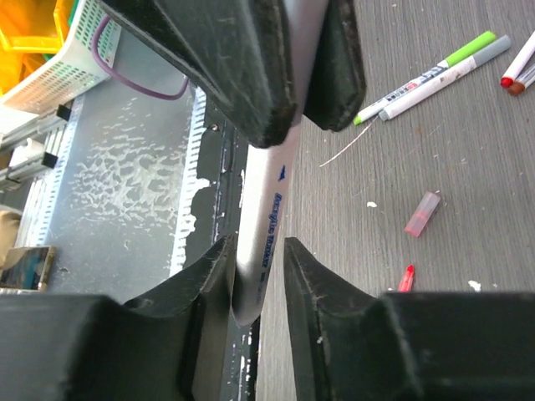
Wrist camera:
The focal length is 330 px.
**Question:** Which side of the fingers is the lime green cap located at (487, 38) on, and how far over, in centimetres? A rough figure will do. Say it as you would aloud.
**Answer:** right: twenty centimetres

